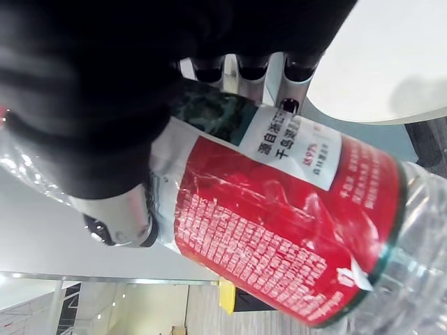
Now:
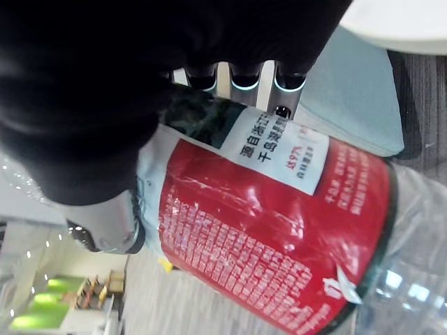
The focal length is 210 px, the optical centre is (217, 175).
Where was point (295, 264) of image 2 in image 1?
moved
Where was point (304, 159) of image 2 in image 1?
moved
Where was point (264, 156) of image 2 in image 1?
moved
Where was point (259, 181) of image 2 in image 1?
moved
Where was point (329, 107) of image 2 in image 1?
hidden
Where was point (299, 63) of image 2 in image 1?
on the gripper
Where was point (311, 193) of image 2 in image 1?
moved
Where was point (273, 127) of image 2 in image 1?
moved
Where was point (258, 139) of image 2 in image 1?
moved
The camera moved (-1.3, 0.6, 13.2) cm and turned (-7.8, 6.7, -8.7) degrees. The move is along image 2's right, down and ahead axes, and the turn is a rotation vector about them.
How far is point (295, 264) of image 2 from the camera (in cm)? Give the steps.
Same point in image 1: it moved, so can't triangulate
Depth ≈ 7.6 cm
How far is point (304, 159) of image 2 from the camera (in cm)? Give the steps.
Same point in image 1: it moved, so can't triangulate
Depth ≈ 8.2 cm
